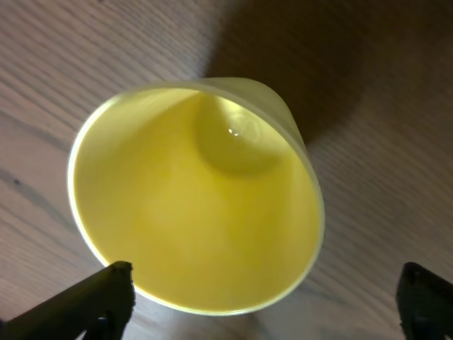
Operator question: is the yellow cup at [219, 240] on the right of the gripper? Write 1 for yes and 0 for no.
0
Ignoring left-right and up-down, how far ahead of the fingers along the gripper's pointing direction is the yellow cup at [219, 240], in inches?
About 1.1 in
